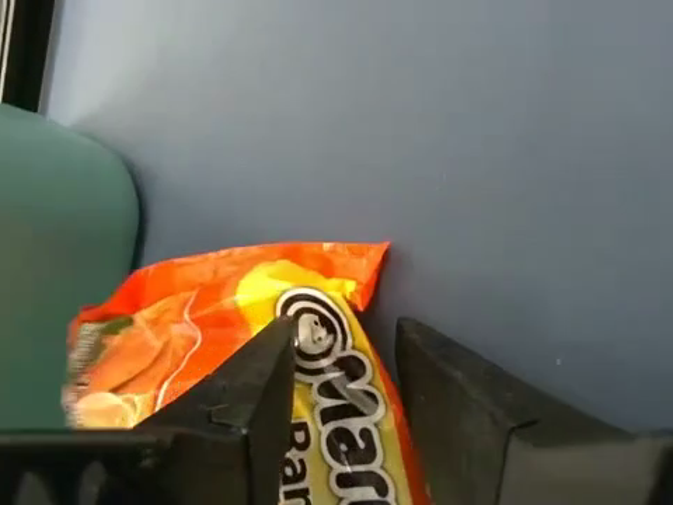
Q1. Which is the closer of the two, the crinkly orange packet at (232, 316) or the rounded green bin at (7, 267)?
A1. crinkly orange packet

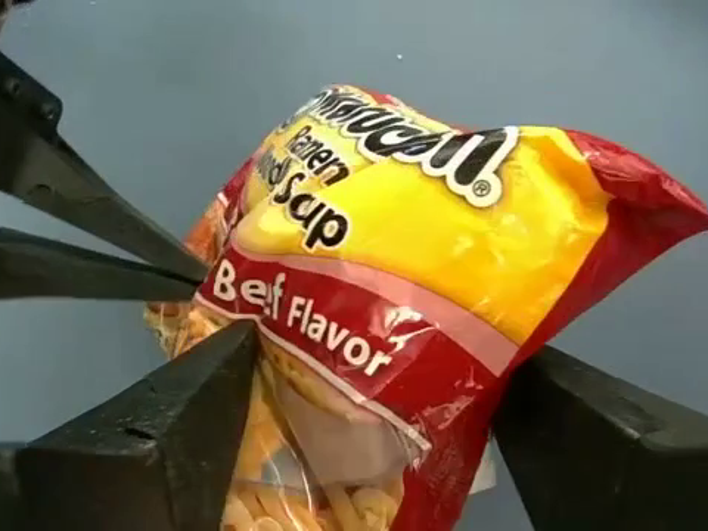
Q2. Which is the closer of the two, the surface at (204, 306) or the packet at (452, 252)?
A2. packet at (452, 252)

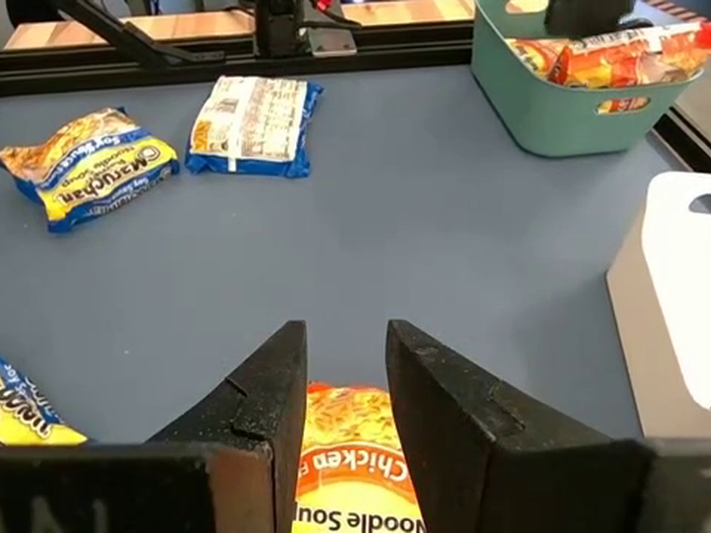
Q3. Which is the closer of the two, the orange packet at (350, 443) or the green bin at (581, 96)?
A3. orange packet

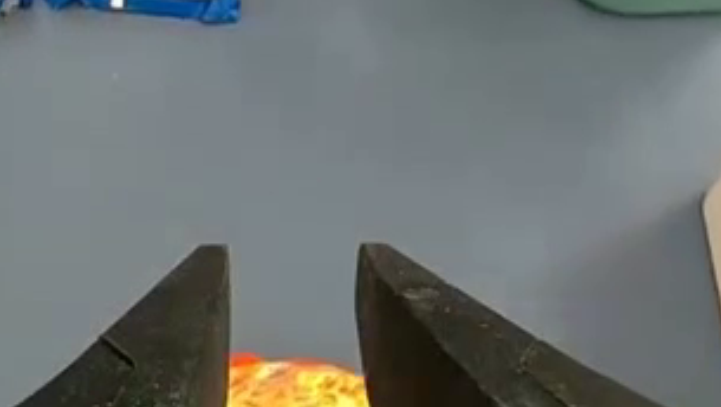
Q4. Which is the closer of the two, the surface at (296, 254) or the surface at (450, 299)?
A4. surface at (450, 299)

